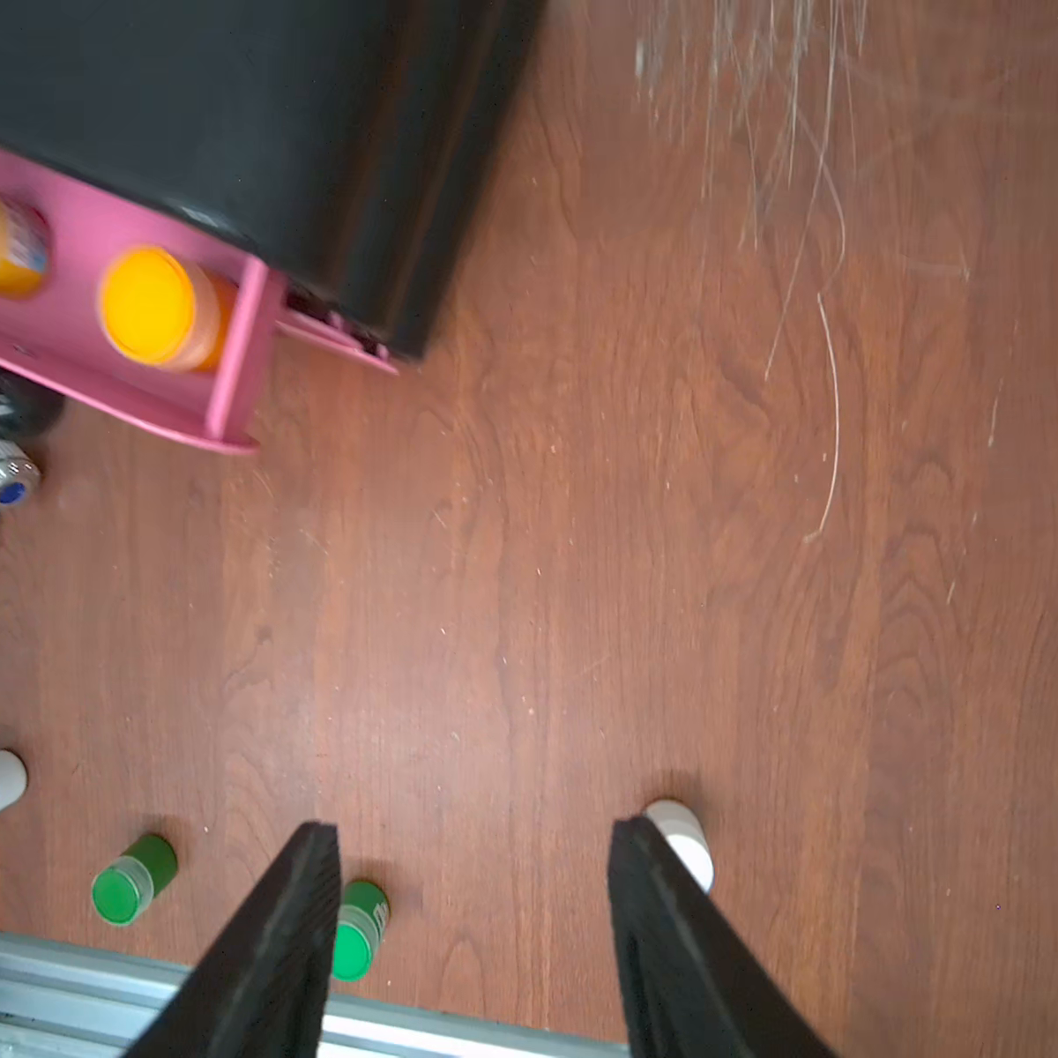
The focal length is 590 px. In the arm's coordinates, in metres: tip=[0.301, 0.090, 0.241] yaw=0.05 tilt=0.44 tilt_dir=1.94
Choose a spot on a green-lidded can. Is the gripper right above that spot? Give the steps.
Green-lidded can: at (133, 879)
Spot straight below the gripper: (549, 597)
Offset right in the image ~ -0.241 m
Offset up in the image ~ -0.160 m
Image right, in the arm's axes = (cos(yaw), sin(yaw)) = (cos(0.05), sin(0.05)) = (0.999, 0.050)
Image up, in the arm's axes = (-sin(yaw), cos(yaw)) = (-0.050, 0.999)
Move = offset right * image right + offset up * image up = -0.241 * (0.999, 0.050) + (-0.160) * (-0.050, 0.999) = (-0.233, -0.172) m
Goal = tip + move = (0.301, 0.090) + (-0.233, -0.172) = (0.068, -0.082) m
Length of the move = sqrt((-0.233)**2 + (-0.172)**2) = 0.290 m
Lined up (within 0.02 m)? 0.290 >= 0.02, so no
